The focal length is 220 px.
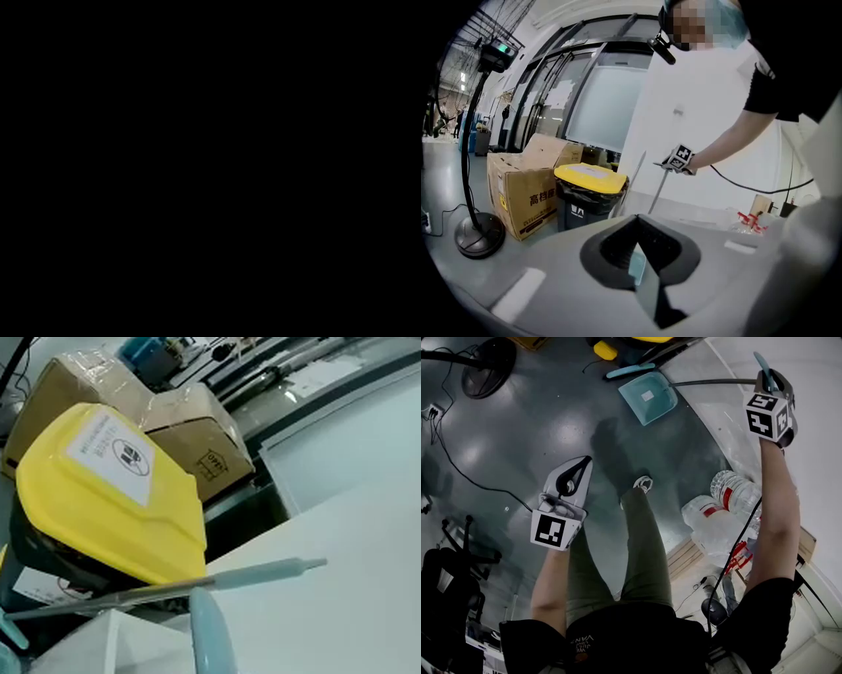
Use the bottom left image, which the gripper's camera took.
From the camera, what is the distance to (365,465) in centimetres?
81.0

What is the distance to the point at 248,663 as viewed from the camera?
292 millimetres

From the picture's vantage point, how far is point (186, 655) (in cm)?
35.9

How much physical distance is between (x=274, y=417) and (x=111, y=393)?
2.809ft

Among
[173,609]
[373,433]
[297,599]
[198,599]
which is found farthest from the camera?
[373,433]

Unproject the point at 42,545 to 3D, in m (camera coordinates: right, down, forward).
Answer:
(-0.219, 0.040, 0.252)

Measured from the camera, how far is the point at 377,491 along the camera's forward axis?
33.9 centimetres

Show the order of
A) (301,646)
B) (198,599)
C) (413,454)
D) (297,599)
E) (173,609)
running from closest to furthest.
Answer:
(198,599)
(301,646)
(297,599)
(173,609)
(413,454)

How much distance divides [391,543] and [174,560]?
13.91 inches

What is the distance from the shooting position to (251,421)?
1.567 m

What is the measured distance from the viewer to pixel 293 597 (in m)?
0.320

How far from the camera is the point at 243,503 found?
4.694 feet

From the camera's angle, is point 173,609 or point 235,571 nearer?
point 235,571

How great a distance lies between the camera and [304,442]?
1141 millimetres

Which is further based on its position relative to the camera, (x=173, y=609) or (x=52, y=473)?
(x=173, y=609)

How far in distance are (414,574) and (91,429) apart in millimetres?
551

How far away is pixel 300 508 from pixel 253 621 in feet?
2.138

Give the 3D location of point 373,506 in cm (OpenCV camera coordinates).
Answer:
(26.9, -1.3, 32.9)

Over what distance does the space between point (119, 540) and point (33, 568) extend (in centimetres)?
16.7

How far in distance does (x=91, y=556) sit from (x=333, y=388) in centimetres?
135.9

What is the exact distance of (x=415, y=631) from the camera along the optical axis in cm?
18.6

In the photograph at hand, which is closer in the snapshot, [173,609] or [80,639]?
[80,639]

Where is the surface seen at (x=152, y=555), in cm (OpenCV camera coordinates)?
(-9.2, 7.5, 34.2)
